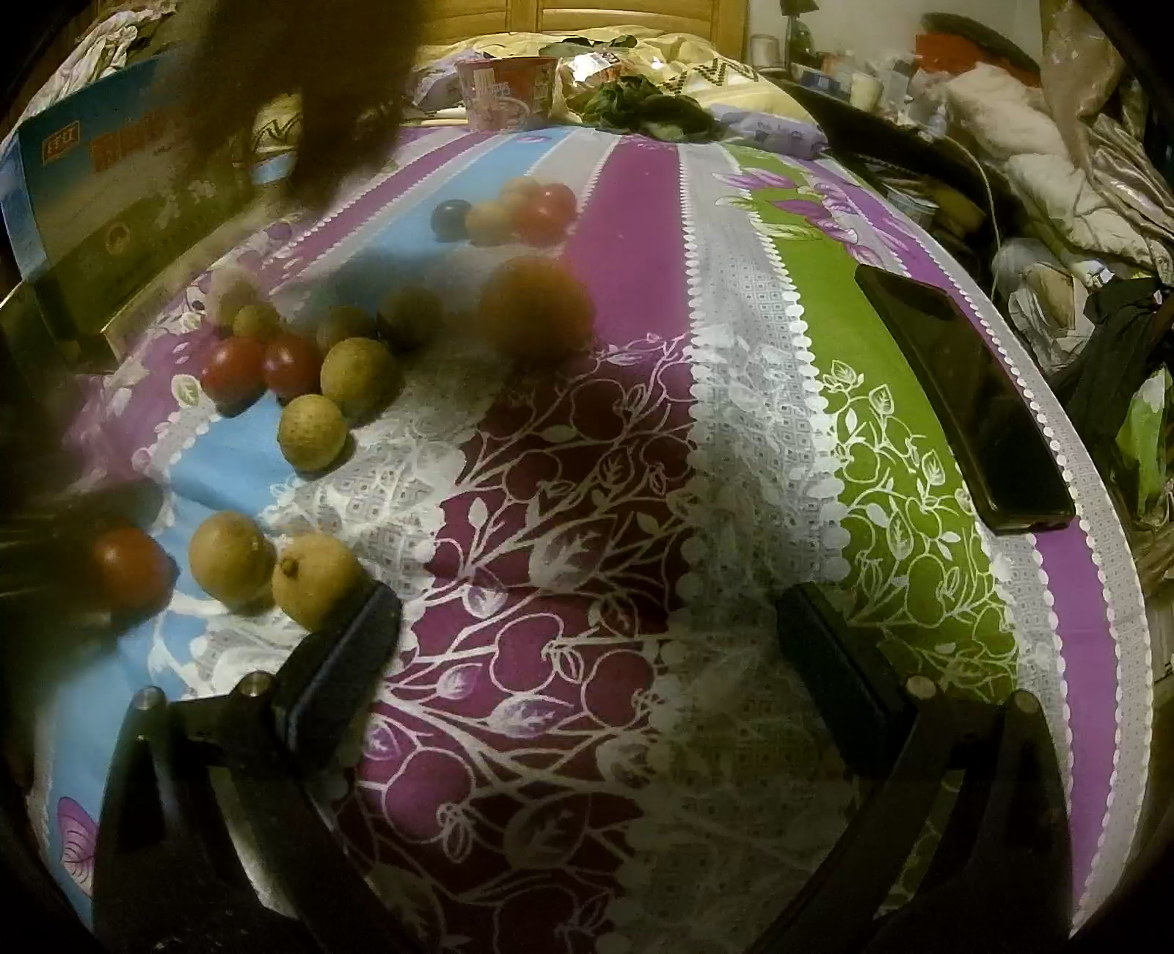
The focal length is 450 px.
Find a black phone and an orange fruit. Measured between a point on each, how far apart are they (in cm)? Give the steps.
Black phone: pixel (962, 397), depth ~ 14.1 cm
Orange fruit: pixel (536, 309), depth ~ 13.7 cm
Offset across the image ~ 18.0 cm
Depth offset = 14.1 - 13.7 = 0.4 cm
Distance = sqrt(offset across the image**2 + depth offset**2) = sqrt(18.0**2 + 0.4**2) = 18.0 cm
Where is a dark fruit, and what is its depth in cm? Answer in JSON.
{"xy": [450, 219], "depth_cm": 23.1}
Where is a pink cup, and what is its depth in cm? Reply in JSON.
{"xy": [507, 92], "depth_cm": 39.2}
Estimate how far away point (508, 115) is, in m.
0.42
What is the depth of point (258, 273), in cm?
21.3
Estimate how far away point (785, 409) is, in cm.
14.0
